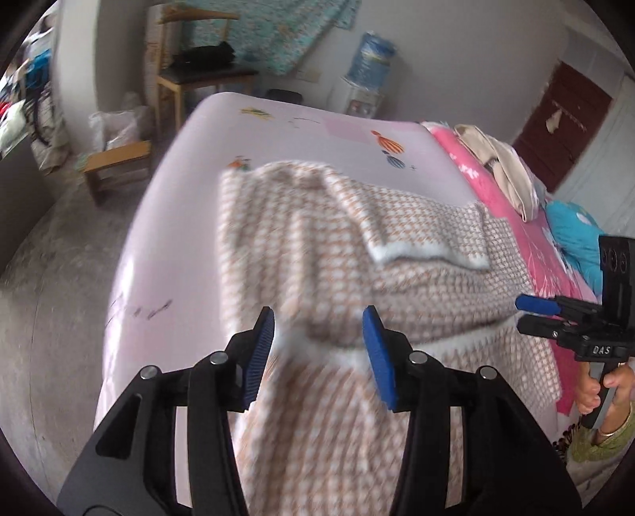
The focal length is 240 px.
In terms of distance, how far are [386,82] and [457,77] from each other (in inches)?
27.99

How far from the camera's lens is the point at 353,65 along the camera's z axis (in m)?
1.26

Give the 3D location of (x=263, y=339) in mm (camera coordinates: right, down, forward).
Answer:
(-24, 37, 97)

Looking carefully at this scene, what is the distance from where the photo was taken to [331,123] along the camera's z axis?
47.5cm

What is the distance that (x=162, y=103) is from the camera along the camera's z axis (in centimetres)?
88.7

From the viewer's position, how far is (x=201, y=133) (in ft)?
1.07

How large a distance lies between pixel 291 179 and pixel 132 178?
899mm

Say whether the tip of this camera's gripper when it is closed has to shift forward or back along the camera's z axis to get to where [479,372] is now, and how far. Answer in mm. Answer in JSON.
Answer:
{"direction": "back", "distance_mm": 67}

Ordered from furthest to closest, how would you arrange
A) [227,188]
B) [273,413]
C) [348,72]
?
1. [348,72]
2. [227,188]
3. [273,413]

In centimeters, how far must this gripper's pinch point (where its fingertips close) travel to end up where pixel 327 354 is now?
5.5

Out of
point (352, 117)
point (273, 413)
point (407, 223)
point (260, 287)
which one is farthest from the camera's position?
point (352, 117)

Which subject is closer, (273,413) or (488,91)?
(273,413)

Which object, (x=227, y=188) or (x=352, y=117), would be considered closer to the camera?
(x=227, y=188)

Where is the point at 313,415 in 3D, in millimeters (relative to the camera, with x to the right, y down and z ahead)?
(-4, 113, 143)

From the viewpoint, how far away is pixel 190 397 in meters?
0.06

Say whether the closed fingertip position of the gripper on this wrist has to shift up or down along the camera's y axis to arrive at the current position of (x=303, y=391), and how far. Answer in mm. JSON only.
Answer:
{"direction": "down", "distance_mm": 62}

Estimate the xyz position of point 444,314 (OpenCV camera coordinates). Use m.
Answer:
(0.114, 0.056, 0.197)

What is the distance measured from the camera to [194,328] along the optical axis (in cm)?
17.1

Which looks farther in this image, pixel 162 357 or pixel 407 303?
pixel 407 303

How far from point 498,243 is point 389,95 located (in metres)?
1.77

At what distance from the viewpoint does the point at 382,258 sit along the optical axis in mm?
221

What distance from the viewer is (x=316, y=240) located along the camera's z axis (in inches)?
8.62

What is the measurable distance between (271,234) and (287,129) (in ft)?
0.90

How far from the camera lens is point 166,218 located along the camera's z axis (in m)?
0.22

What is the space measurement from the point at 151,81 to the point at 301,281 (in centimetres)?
158.0

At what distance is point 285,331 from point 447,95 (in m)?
2.31

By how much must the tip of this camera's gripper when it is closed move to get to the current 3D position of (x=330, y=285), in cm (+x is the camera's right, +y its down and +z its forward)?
(0.9, -0.8, 6.6)
